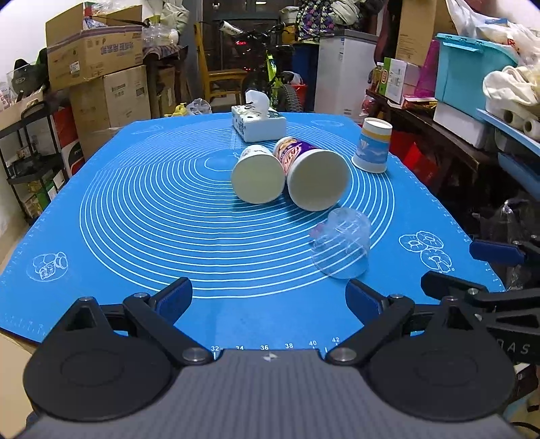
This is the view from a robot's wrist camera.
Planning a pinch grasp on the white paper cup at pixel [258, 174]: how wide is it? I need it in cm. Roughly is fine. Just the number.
7
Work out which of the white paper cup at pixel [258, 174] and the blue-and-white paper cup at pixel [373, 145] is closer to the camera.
white paper cup
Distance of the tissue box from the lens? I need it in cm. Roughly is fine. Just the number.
48
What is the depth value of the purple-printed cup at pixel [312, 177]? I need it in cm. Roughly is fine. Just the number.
29
